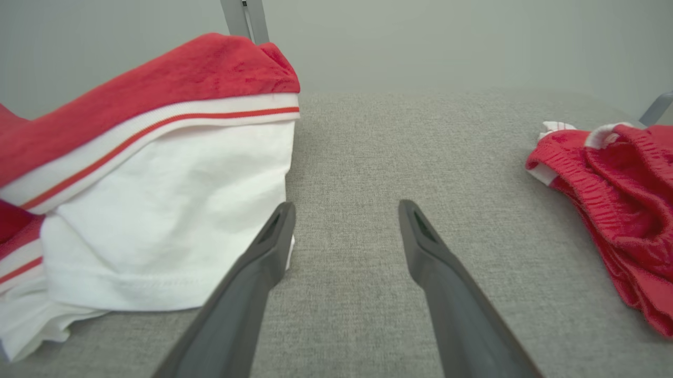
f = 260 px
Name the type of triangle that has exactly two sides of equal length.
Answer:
It is called an isosceles triangle.
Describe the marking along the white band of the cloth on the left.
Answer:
A thin red stripe runs along the white band.
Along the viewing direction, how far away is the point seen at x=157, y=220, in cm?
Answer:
Somewhere near 12.6 cm.
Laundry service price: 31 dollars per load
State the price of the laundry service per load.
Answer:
31 dollars
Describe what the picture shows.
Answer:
Two dark gripper fingers reach over a grey fabric-like surface, with red and white folded cloth on the left and a bunched red cloth item on the right.
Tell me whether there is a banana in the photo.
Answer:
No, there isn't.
